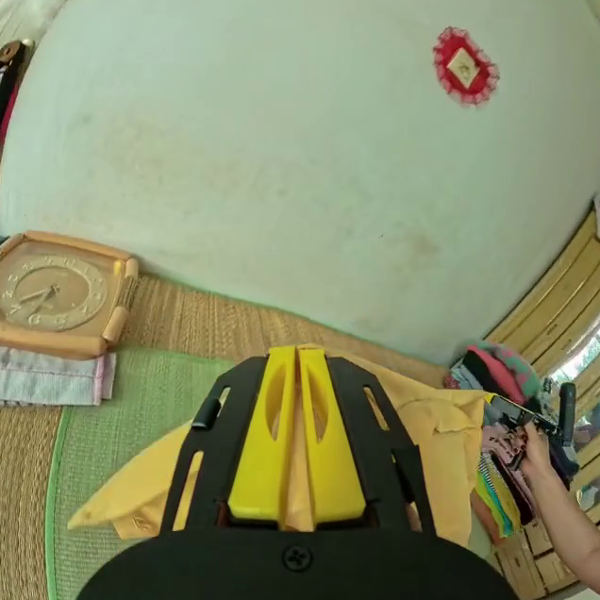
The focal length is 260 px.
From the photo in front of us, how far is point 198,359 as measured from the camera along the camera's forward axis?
55.3 cm

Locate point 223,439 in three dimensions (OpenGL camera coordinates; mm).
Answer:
(-24, -41, -71)

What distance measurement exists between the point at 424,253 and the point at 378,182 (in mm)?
358

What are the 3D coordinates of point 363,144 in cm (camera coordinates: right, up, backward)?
(17.6, 44.7, -69.6)

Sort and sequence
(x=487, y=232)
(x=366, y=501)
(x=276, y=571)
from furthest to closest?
(x=487, y=232)
(x=366, y=501)
(x=276, y=571)

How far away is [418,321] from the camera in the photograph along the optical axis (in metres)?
1.191

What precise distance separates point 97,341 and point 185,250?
15.01 inches

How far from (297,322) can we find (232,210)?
1.386 ft

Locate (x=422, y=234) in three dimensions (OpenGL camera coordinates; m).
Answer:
(0.442, 0.255, -0.923)

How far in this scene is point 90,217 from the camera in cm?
55.3

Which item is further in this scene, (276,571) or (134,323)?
(134,323)

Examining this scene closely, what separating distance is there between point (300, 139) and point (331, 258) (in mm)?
376

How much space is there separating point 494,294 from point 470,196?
70.9 cm

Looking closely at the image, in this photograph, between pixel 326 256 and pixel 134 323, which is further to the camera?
pixel 326 256

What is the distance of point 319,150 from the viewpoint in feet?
2.211

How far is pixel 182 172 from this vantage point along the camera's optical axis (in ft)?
1.947

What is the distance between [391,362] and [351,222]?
2.089 feet

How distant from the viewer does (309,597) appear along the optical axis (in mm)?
29

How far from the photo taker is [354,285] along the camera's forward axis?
95.9cm

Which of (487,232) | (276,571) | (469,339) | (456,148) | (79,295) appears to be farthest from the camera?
(469,339)

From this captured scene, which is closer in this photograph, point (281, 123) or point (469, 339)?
point (281, 123)

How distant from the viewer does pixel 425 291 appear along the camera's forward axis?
1092 mm

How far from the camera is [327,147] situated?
67.5cm
